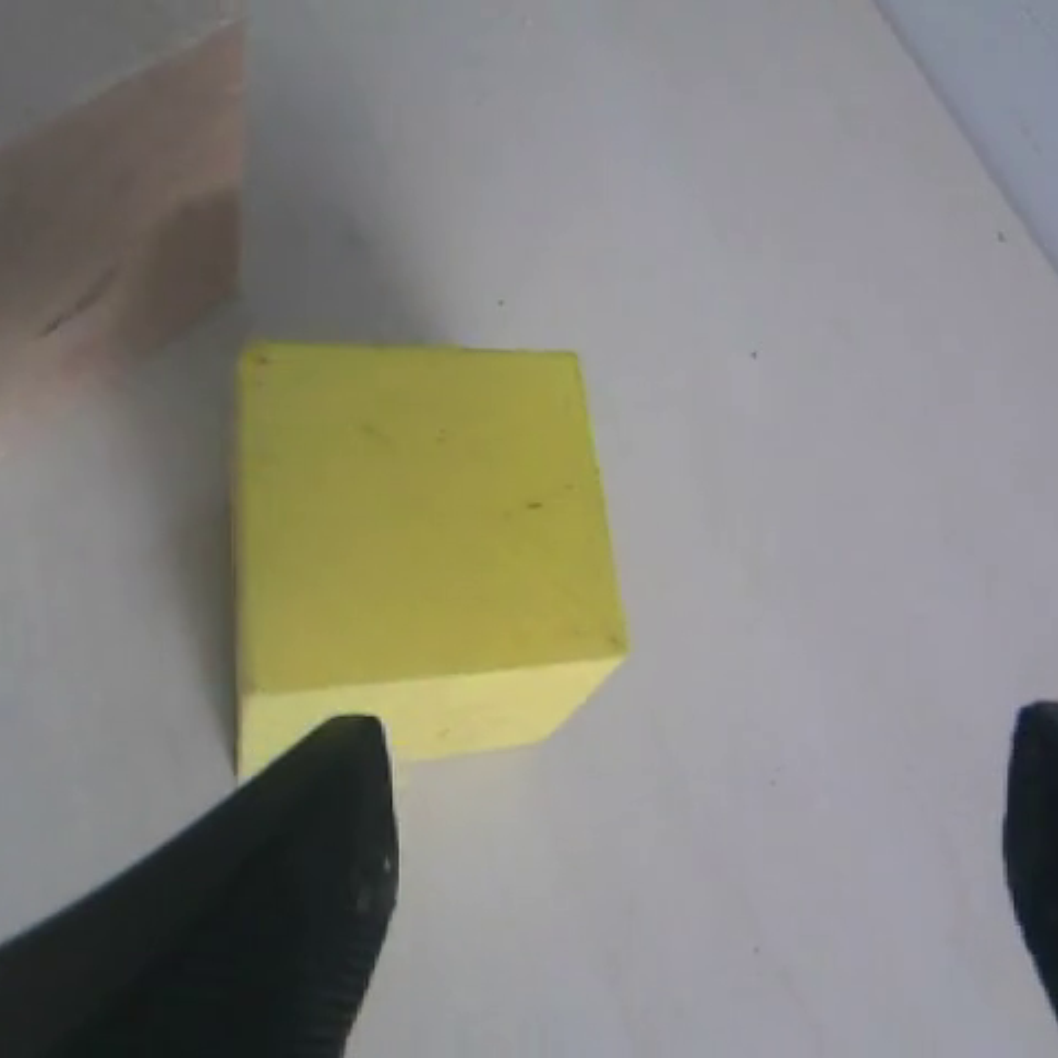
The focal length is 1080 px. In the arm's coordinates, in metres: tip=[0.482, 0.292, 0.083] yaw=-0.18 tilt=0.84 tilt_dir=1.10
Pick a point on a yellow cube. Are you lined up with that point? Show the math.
Yellow cube: pixel (419, 530)
Spot straight below the gripper: (506, 884)
Gap right in the picture ~ -0.030 m
Gap up in the picture ~ 0.046 m
Picture right, in the arm's axes = (cos(yaw), sin(yaw)) = (cos(-0.18), sin(-0.18)) = (0.984, -0.179)
Picture up, in the arm's axes = (-sin(yaw), cos(yaw)) = (0.179, 0.984)
Move = gap right * picture right + gap up * picture up = -0.030 * (0.984, -0.179) + 0.046 * (0.179, 0.984) = (-0.021, 0.051) m
Goal = tip + move = (0.482, 0.292) + (-0.021, 0.051) = (0.461, 0.343) m
Length of the move = sqrt((-0.021)**2 + 0.051**2) = 0.055 m
Lined up (within 0.02 m)? 0.055 >= 0.02, so no
